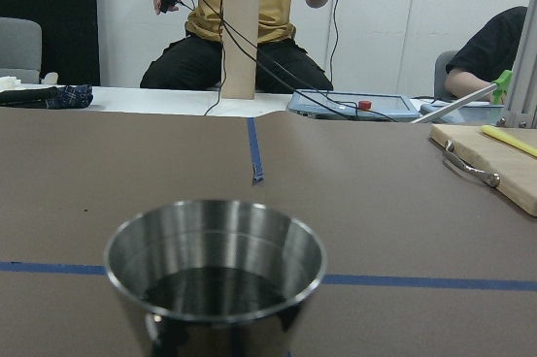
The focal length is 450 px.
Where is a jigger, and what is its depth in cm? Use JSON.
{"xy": [214, 278], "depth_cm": 11.7}
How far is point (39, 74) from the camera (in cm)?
224.3
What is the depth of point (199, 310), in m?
0.113
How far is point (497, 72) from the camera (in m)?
1.482
